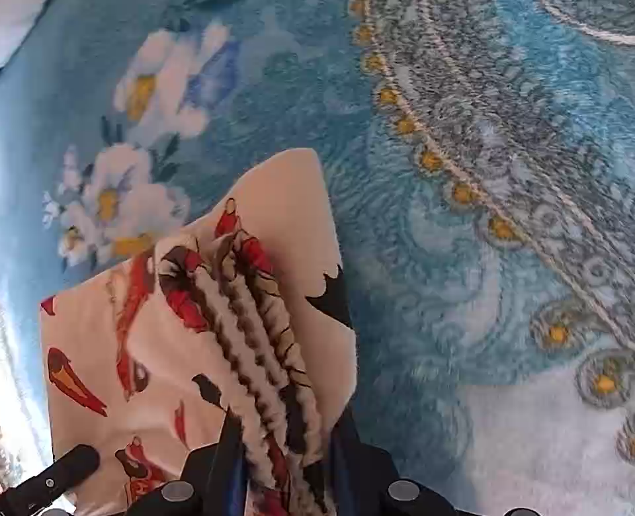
* **the point at (353,447) z distance from camera (inches):** 3.5
* **Distance (the point at (156,138), the point at (33,311)) (inches):** 10.0
* **straight-line distance the point at (608,158) to the point at (353,447) (inches):** 4.5
* **Euclidean the point at (75,240)–the point at (413,403) (inches):** 10.1
* **camera range to the point at (309,500) (inches):** 3.9
